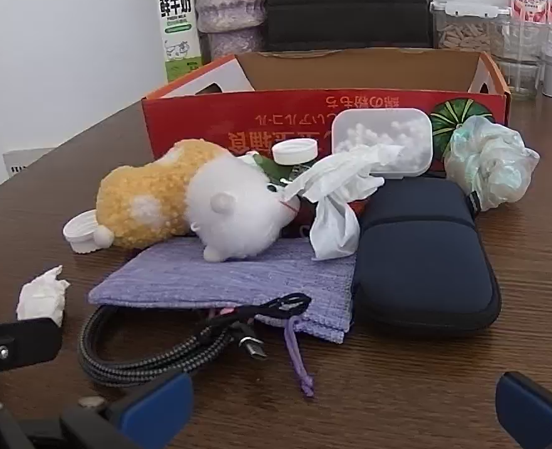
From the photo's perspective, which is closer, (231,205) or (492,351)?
(492,351)

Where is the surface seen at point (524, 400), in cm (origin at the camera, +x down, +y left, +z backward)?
(4.4, -6.2, -9.9)

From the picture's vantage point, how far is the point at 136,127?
0.625m

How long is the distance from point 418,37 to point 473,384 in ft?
1.922

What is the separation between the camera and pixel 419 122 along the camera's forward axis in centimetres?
29.3

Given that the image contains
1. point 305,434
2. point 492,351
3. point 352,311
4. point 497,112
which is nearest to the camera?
point 305,434

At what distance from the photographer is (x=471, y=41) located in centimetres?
61.1

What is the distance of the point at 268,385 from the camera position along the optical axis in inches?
8.04

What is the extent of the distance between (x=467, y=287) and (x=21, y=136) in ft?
4.536

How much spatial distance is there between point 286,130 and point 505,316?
0.247m

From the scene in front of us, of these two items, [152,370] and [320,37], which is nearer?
[152,370]

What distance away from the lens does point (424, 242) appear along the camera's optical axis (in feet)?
0.769

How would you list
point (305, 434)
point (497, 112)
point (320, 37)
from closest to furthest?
point (305, 434) < point (497, 112) < point (320, 37)

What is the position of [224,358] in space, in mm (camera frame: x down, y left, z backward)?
(65, 27, -223)

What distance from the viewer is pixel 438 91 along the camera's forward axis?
1.117 feet

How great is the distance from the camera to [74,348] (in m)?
0.244

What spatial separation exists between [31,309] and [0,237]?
7.58 inches

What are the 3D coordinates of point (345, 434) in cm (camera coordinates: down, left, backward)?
(8.5, -2.7, -17.5)

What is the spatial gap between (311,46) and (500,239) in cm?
53.1

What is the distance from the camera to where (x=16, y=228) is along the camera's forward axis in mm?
404

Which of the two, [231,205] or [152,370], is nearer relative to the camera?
[152,370]

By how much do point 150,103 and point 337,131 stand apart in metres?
0.205

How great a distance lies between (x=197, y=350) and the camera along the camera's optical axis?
212 mm
